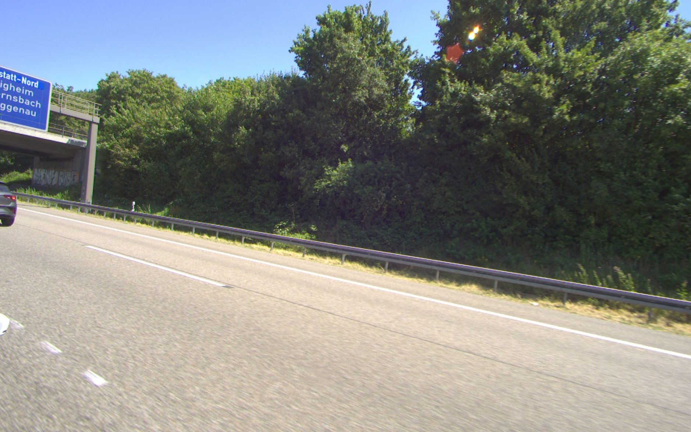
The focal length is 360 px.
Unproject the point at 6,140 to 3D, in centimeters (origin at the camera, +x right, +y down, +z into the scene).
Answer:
(-3473, -741, 3763)

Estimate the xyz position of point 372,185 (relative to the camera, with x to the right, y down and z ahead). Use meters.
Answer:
(1.47, -1.57, 19.73)

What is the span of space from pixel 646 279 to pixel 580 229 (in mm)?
3123

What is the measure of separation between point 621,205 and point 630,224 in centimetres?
176

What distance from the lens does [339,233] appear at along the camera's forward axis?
62.5 ft

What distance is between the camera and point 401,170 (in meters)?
19.8

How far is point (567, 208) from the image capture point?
1498 centimetres

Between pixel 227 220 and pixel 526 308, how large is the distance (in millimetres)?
18580

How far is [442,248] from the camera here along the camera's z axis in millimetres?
16564

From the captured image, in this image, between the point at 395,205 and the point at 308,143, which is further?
the point at 308,143

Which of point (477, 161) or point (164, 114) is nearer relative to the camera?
point (477, 161)

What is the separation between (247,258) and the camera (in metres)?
13.0

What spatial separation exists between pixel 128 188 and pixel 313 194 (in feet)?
64.3

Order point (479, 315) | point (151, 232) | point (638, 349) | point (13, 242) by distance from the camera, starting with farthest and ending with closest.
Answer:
1. point (151, 232)
2. point (13, 242)
3. point (479, 315)
4. point (638, 349)

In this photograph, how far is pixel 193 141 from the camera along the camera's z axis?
2746 centimetres

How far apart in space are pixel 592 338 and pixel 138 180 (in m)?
33.7

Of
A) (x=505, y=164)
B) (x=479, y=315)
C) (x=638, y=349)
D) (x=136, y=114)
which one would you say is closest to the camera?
(x=638, y=349)

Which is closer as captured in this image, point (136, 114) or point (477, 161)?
point (477, 161)

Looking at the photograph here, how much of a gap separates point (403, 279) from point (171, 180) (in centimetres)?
2356

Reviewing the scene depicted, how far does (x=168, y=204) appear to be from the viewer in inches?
1150

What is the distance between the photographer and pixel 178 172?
28.4 metres

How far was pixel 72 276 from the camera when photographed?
261 inches

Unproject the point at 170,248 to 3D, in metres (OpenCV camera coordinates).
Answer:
(-6.08, 1.11, 12.65)
